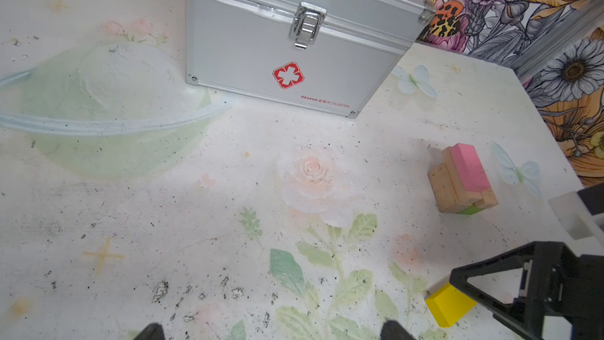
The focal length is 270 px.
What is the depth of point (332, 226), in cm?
32.0
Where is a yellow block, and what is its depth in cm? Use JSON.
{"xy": [448, 303], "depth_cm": 30.1}
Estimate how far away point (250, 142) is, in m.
0.339
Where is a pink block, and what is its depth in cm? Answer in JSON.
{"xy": [475, 181], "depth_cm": 33.8}
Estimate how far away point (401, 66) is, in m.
0.513
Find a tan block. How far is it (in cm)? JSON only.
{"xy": [448, 204], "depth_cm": 36.5}
